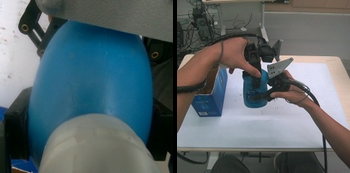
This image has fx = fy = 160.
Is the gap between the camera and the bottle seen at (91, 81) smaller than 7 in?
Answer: Yes
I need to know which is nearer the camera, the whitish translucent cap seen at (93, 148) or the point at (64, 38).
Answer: whitish translucent cap seen at (93, 148)
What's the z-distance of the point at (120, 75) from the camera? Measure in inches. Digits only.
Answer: 2.8
